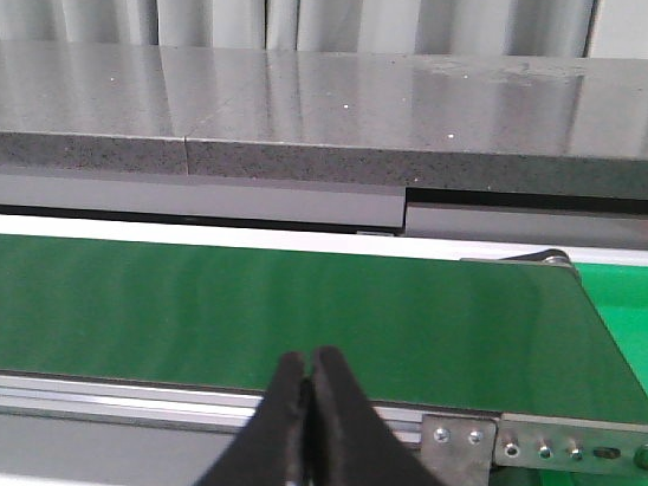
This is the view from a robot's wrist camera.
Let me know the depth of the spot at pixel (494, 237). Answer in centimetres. Around 59.9 centimetres
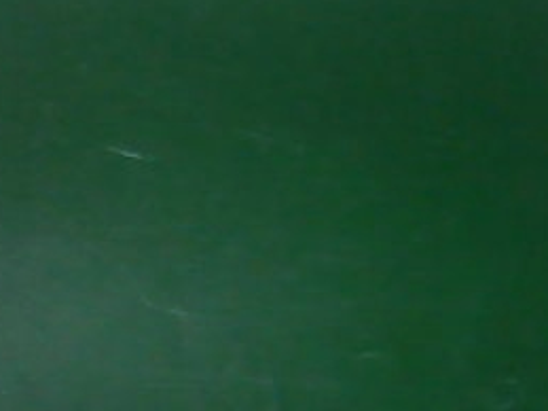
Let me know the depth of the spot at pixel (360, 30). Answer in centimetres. Around 28.2 centimetres
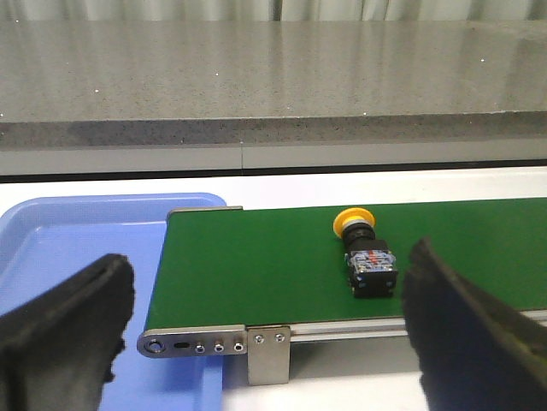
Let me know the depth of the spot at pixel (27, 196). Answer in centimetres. Around 58.1 centimetres
